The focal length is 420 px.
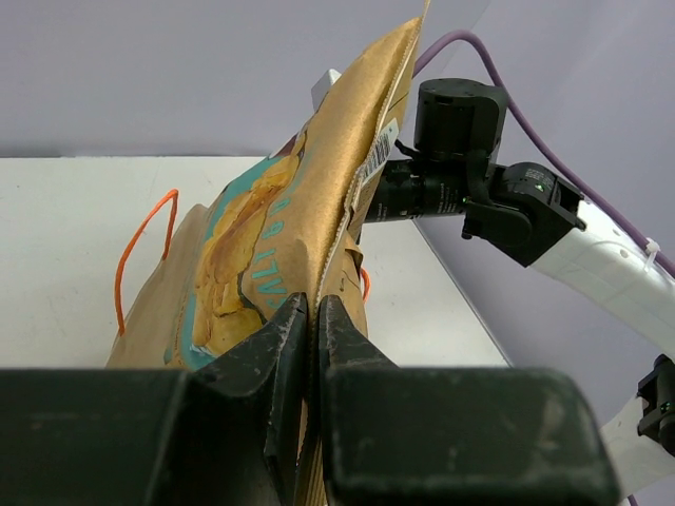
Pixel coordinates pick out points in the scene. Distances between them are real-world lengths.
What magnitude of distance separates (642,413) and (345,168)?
0.440 meters

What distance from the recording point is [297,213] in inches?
5.74

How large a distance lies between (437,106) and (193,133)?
0.570 metres

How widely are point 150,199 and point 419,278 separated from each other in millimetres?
543

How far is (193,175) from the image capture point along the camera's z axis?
0.776 metres

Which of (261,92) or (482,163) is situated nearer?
(482,163)

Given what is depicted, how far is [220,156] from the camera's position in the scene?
0.836 metres

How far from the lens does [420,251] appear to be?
3.050 feet

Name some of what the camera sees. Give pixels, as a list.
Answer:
- orange cord handle (131, 245)

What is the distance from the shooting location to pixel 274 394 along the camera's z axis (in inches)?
2.66

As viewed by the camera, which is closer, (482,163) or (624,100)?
(482,163)

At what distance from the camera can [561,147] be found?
0.743m

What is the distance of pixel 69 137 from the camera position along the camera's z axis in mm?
669

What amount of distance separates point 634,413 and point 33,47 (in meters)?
0.833

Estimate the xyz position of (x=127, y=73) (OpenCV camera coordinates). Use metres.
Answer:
(-0.307, -0.278, 0.621)

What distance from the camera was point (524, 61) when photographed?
77.0 centimetres

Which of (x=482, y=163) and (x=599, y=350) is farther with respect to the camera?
(x=599, y=350)

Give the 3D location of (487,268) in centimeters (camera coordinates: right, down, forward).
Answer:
(34.2, 2.4, 89.4)
